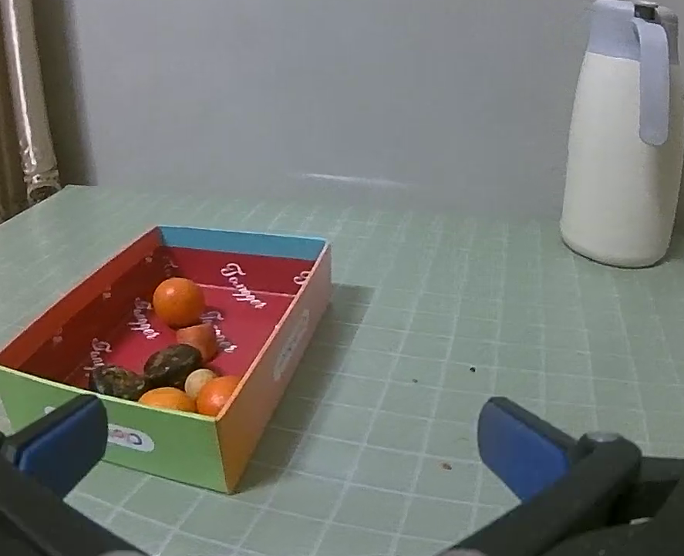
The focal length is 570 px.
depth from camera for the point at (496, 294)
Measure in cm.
51.4
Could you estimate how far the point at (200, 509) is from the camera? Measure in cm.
29.5
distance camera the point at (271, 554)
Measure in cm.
26.8
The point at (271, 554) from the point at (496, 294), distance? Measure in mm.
327
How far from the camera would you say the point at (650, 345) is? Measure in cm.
43.1
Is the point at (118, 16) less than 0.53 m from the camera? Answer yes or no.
No
